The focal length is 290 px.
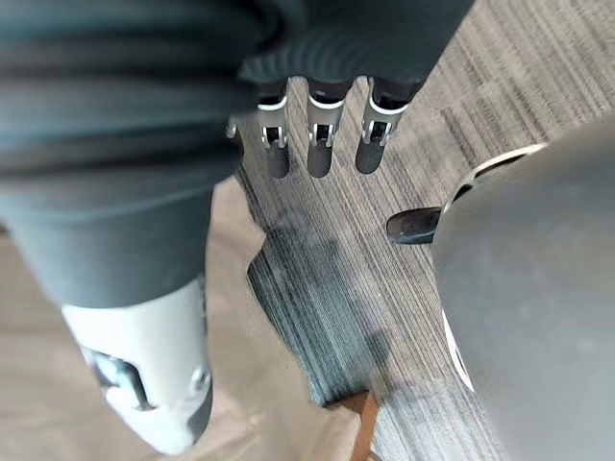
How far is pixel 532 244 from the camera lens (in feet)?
0.367

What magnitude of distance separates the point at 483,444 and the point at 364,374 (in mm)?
259

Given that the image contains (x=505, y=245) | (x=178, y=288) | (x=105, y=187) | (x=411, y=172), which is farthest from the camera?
(x=411, y=172)

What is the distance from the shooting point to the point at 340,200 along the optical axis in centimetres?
63.4

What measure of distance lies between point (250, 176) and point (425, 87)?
16.21 inches

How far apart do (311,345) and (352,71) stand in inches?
25.21

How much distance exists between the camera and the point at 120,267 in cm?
6.0

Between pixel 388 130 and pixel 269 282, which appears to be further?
pixel 269 282

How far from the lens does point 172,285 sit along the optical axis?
6.8cm

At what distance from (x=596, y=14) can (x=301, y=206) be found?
64.6 cm

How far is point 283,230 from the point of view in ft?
2.200

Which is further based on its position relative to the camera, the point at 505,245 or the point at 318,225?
the point at 318,225

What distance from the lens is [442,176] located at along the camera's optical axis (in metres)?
0.563

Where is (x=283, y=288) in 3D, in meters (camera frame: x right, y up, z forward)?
(-0.037, -0.109, 0.673)

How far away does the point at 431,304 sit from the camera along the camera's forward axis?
58.6 cm

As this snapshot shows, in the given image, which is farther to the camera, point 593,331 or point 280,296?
point 280,296

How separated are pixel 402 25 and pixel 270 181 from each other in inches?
24.60

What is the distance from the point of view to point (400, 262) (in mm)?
597

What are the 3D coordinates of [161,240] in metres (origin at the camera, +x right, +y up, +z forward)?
(-0.029, 0.000, 0.061)

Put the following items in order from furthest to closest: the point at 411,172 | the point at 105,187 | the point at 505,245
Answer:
the point at 411,172 > the point at 505,245 > the point at 105,187

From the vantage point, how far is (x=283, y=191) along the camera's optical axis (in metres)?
0.670

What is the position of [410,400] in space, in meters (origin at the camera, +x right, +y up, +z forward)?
(0.230, -0.327, 0.600)

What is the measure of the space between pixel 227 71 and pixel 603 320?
4.78 inches
